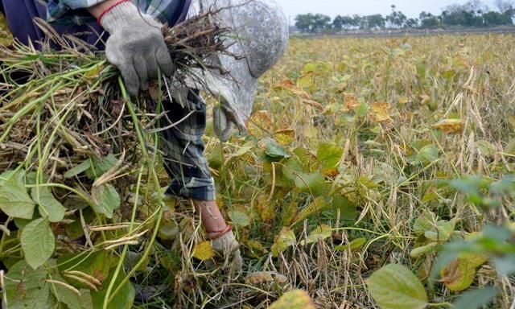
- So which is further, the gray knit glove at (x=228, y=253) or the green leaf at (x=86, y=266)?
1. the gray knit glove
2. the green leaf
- 1
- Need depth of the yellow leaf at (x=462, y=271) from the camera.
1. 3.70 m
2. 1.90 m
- 2
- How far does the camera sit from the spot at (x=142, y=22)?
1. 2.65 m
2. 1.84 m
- 2
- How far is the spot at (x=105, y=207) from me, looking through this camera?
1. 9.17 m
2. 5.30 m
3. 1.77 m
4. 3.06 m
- 3
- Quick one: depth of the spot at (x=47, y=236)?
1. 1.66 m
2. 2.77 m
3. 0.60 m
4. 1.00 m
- 1
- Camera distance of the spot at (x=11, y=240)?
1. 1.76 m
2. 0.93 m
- 1
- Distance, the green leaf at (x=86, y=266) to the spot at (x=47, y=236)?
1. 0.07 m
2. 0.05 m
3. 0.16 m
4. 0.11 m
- 3
